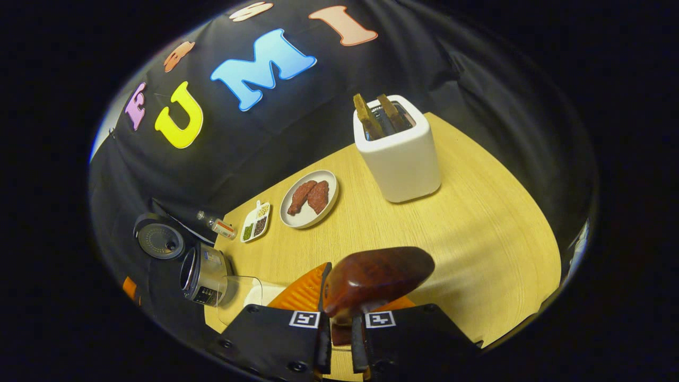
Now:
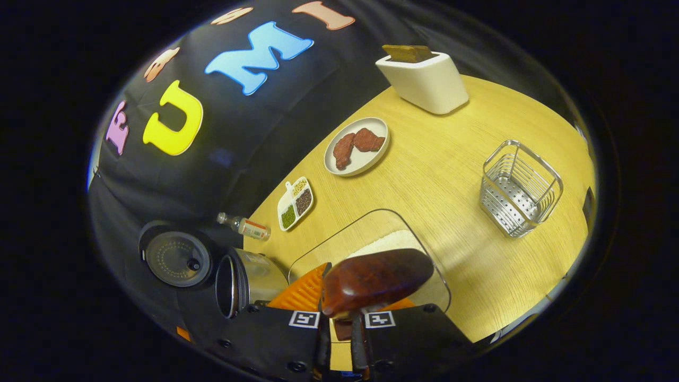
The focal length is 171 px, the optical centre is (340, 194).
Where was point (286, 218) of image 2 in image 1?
[247, 232]
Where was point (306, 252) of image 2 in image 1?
[249, 266]
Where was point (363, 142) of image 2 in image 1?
[314, 198]
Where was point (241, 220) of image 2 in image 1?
[215, 220]
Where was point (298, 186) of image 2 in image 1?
[263, 209]
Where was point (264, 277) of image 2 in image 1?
[213, 274]
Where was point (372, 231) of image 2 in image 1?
[282, 276]
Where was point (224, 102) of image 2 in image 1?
[222, 113]
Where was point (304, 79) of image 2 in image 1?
[299, 104]
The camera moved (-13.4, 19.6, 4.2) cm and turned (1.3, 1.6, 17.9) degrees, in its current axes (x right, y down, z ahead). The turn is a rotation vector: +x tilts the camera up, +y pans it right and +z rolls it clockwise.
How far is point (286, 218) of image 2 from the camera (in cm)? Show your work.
Match in image 1: (247, 232)
Lens distortion: too large to triangulate
Estimated depth ~ 50.2 cm
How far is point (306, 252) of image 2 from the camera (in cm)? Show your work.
Match in image 1: (249, 266)
Lens distortion: too large to triangulate
Estimated depth ~ 39.7 cm
